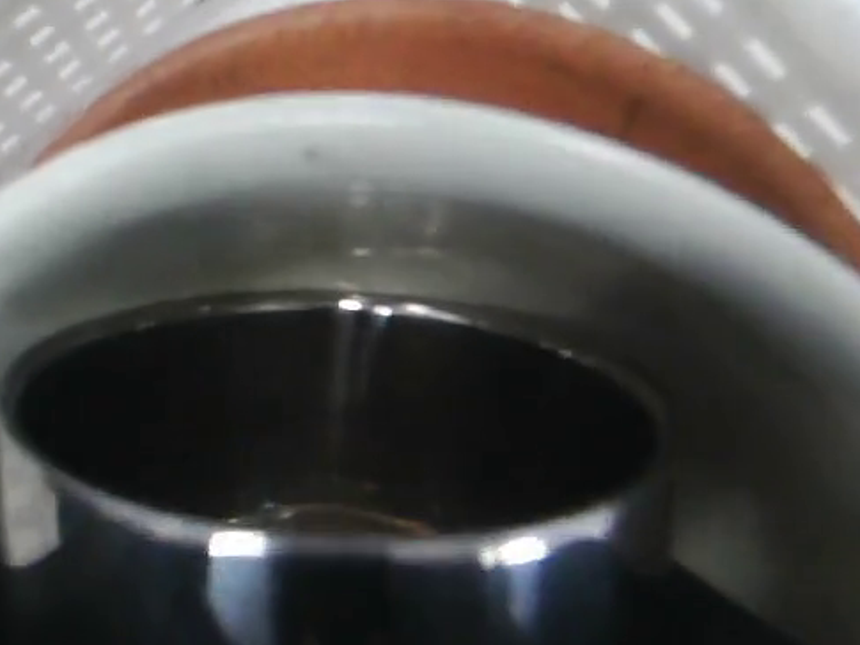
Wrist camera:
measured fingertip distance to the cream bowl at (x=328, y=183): 6cm
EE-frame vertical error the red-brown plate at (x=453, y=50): Up by 7cm
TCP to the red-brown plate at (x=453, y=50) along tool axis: 2cm
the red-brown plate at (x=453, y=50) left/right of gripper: Right
